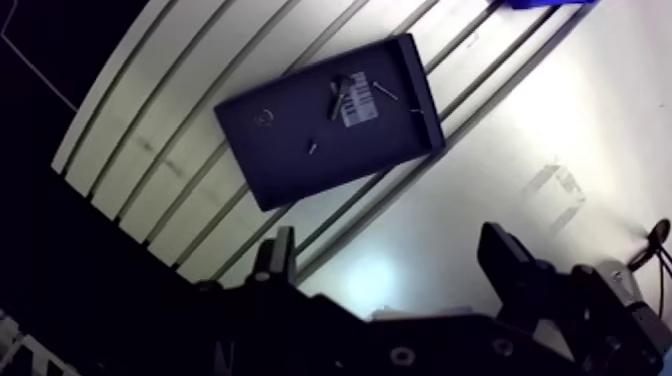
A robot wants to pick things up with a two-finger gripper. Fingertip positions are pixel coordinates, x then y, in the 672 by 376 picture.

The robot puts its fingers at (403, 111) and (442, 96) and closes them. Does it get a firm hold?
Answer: Yes

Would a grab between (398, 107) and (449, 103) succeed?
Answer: Yes

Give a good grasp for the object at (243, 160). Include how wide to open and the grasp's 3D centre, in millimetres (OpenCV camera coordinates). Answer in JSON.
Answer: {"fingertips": [[348, 162], [355, 183]], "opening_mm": 26, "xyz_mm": [33, -20, 416]}

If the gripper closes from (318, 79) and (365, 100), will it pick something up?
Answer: Yes

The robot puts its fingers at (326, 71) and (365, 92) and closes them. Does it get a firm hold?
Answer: Yes

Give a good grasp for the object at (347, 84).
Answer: [[329, 84], [354, 96]]

